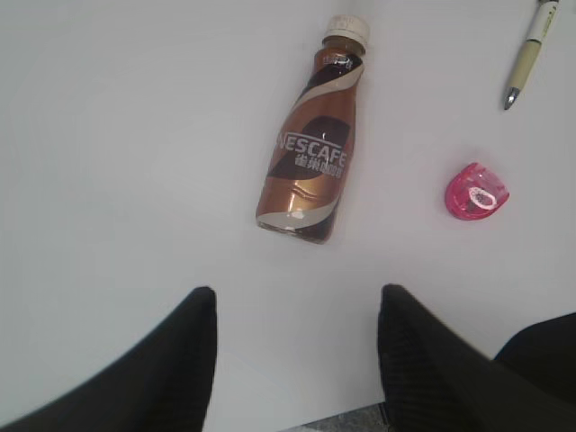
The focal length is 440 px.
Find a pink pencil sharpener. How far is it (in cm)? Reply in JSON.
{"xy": [477, 193], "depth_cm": 32.3}
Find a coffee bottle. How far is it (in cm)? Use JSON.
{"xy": [309, 168], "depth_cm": 29.6}
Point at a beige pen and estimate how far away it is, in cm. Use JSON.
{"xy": [544, 15], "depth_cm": 33.3}
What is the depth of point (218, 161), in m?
0.36
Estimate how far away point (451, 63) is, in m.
0.35
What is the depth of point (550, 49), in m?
0.34
